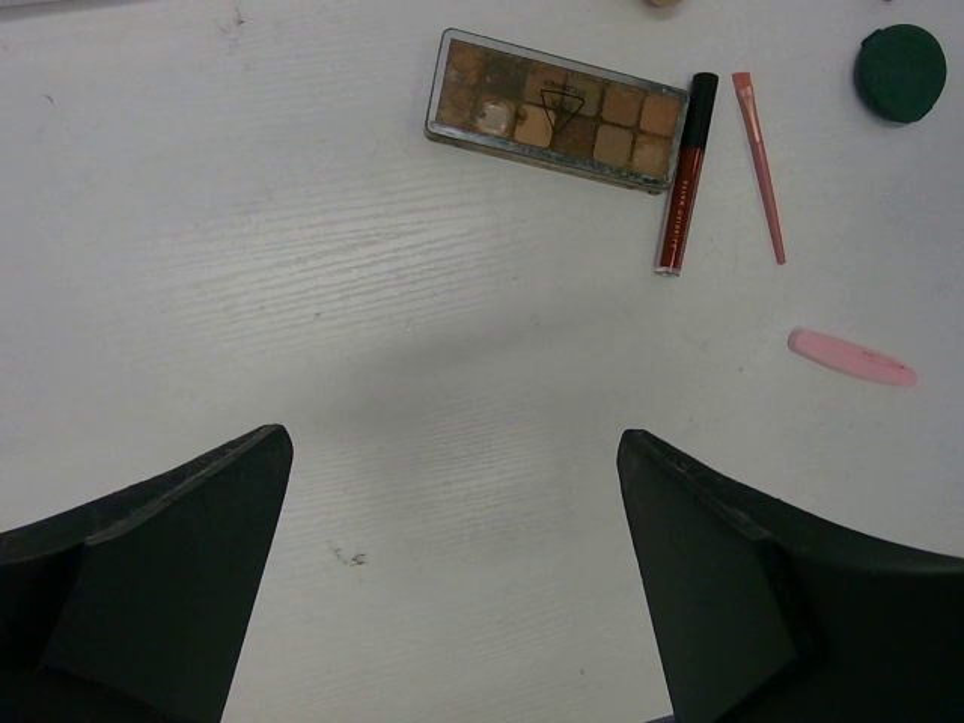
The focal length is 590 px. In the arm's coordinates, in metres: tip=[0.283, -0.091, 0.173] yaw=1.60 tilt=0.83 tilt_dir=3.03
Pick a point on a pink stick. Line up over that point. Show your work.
Pink stick: at (851, 356)
Going straight down, the gripper lands at: (423, 385)
Gap right in the picture ≈ 0.241 m
Gap up in the picture ≈ 0.015 m
Picture right, in the arm's axes = (cos(yaw), sin(yaw)) = (cos(1.60), sin(1.60)) = (-0.029, 1.000)
Picture up, in the arm's axes = (-sin(yaw), cos(yaw)) = (-1.000, -0.029)
Move = gap right · picture right + gap up · picture up = 0.241 · (-0.029, 1.000) + 0.015 · (-1.000, -0.029) = (-0.022, 0.241) m
Goal = tip + move = (0.283, -0.091) + (-0.022, 0.241) = (0.261, 0.150) m
Length of the move = √((-0.022)² + 0.241²) = 0.242 m
Already lined up (within 0.02 m)? 0.242 ≥ 0.02, so no
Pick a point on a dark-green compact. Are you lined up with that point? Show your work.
Dark-green compact: at (901, 73)
Going straight down, the gripper lands at: (423, 385)
Gap right in the picture ≈ 0.255 m
Gap up in the picture ≈ 0.167 m
Picture right, in the arm's axes = (cos(yaw), sin(yaw)) = (cos(1.60), sin(1.60)) = (-0.029, 1.000)
Picture up, in the arm's axes = (-sin(yaw), cos(yaw)) = (-1.000, -0.029)
Move = gap right · picture right + gap up · picture up = 0.255 · (-0.029, 1.000) + 0.167 · (-1.000, -0.029) = (-0.174, 0.250) m
Goal = tip + move = (0.283, -0.091) + (-0.174, 0.250) = (0.109, 0.159) m
Length of the move = √((-0.174)² + 0.250²) = 0.305 m
Lined up (within 0.02 m)? 0.305 ≥ 0.02, so no
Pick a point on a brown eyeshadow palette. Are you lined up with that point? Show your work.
Brown eyeshadow palette: at (550, 109)
Going straight down, the gripper lands at: (423, 385)
Gap right in the picture ≈ 0.064 m
Gap up in the picture ≈ 0.139 m
Picture right, in the arm's axes = (cos(yaw), sin(yaw)) = (cos(1.60), sin(1.60)) = (-0.029, 1.000)
Picture up, in the arm's axes = (-sin(yaw), cos(yaw)) = (-1.000, -0.029)
Move = gap right · picture right + gap up · picture up = 0.064 · (-0.029, 1.000) + 0.139 · (-1.000, -0.029) = (-0.141, 0.060) m
Goal = tip + move = (0.283, -0.091) + (-0.141, 0.060) = (0.142, -0.031) m
Length of the move = √((-0.141)² + 0.060²) = 0.153 m
Lined up (within 0.02 m)? 0.153 ≥ 0.02, so no
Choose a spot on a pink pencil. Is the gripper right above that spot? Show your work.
Pink pencil: at (759, 166)
Going straight down, the gripper lands at: (423, 385)
Gap right in the picture ≈ 0.180 m
Gap up in the picture ≈ 0.117 m
Picture right, in the arm's axes = (cos(yaw), sin(yaw)) = (cos(1.60), sin(1.60)) = (-0.029, 1.000)
Picture up, in the arm's axes = (-sin(yaw), cos(yaw)) = (-1.000, -0.029)
Move = gap right · picture right + gap up · picture up = 0.180 · (-0.029, 1.000) + 0.117 · (-1.000, -0.029) = (-0.122, 0.177) m
Goal = tip + move = (0.283, -0.091) + (-0.122, 0.177) = (0.161, 0.086) m
Length of the move = √((-0.122)² + 0.177²) = 0.215 m
Lined up (within 0.02 m)? 0.215 ≥ 0.02, so no
